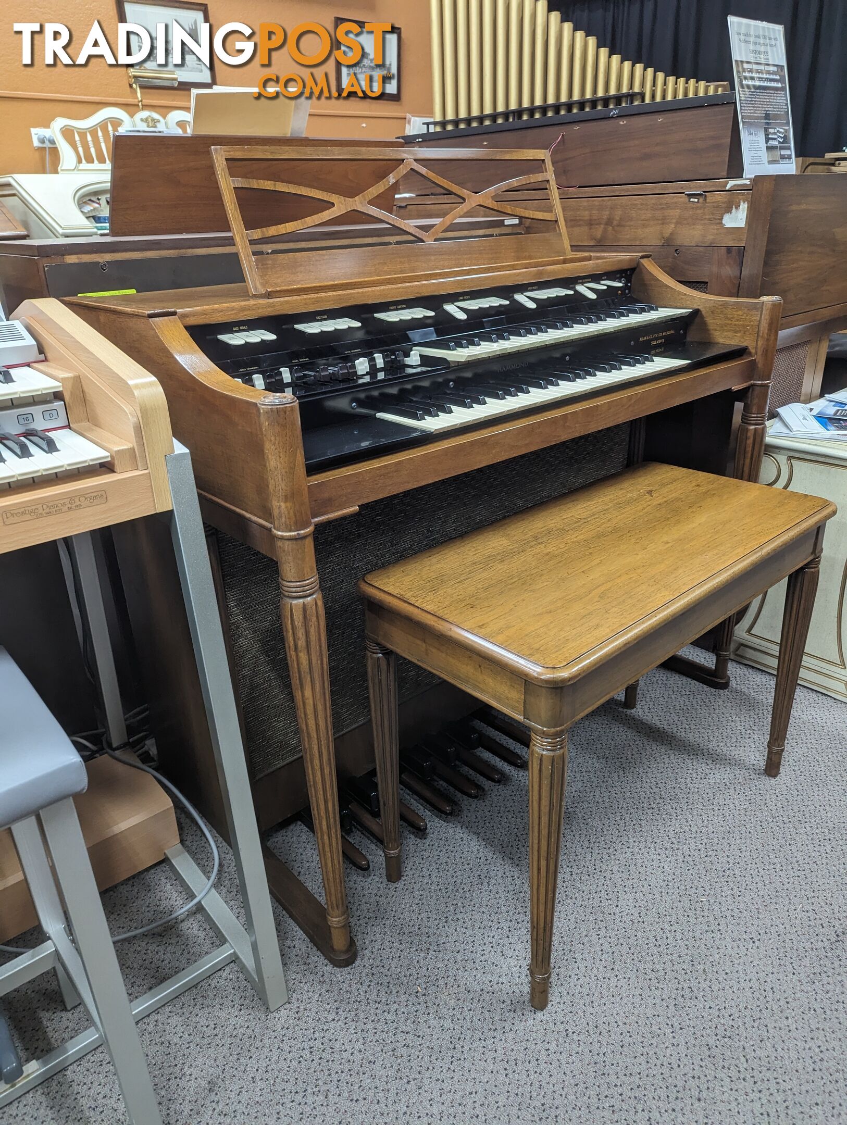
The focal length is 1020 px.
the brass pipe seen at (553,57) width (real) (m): 0.05
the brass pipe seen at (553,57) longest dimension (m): 0.34
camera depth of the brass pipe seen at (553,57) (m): 3.48
